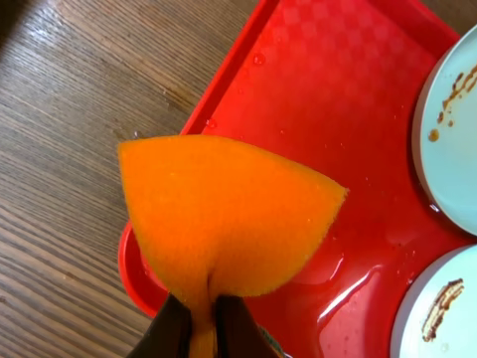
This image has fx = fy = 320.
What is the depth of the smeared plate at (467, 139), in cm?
25.7
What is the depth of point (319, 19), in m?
0.247
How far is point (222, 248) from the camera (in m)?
0.089
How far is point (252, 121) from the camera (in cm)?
23.9
